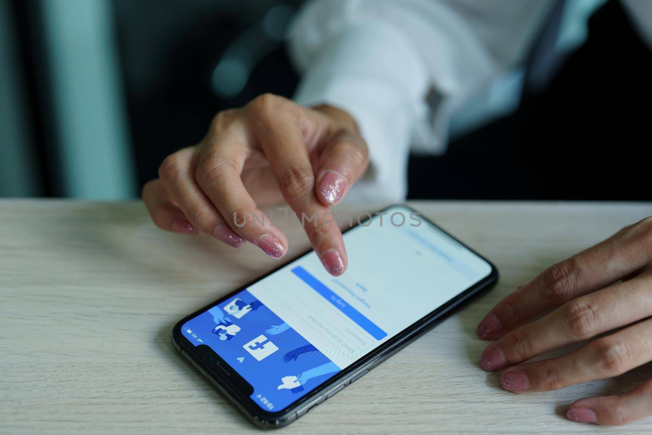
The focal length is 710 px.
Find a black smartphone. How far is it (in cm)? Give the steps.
Pixel: (331, 315)
Endpoints: (206, 375), (469, 250)
Size in the image = sqrt((469 - 206)**2 + (375 - 250)**2) = 291 px
Physical size ~ 13.0 cm
Distance = focal length * physical size / size in the image = 710 * 13.0 / 291 = 31.7 cm
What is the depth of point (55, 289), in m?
0.330
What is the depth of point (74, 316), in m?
0.317
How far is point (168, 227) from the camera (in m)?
0.356
